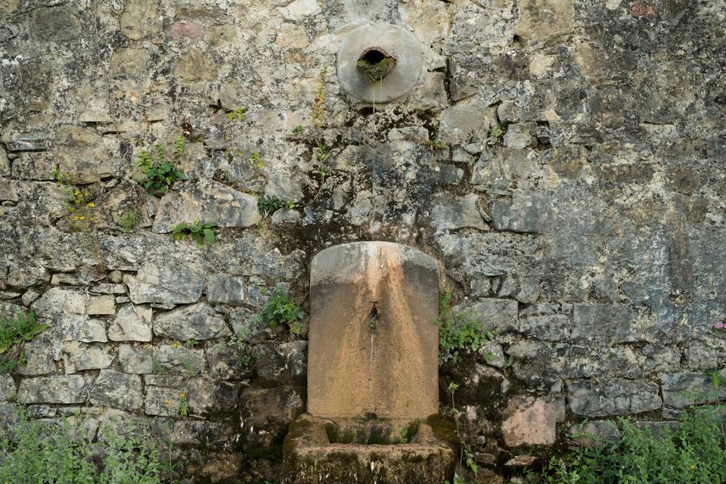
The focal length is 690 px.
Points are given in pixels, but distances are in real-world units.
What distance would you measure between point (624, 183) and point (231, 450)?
2.63 meters

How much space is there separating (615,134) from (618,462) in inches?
71.0

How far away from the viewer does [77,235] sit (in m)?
3.90

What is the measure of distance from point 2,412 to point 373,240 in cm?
225

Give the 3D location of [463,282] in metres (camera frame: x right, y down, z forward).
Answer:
(0.56, 0.23, 3.83)

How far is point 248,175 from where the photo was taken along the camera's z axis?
12.8ft

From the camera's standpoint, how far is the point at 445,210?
3.86 meters

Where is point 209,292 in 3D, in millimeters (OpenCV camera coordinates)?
(-860, 281, 3832)

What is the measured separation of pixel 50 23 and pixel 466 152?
2.54 metres

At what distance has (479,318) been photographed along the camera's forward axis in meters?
3.81

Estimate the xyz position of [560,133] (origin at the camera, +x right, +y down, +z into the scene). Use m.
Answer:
(1.12, -0.62, 3.91)

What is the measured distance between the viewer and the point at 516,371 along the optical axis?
376 cm

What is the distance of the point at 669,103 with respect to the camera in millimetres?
3924

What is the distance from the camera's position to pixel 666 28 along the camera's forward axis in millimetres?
3953

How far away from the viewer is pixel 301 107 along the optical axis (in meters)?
3.93

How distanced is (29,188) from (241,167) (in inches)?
48.2

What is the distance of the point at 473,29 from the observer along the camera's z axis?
396cm

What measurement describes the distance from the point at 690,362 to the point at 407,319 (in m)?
1.62
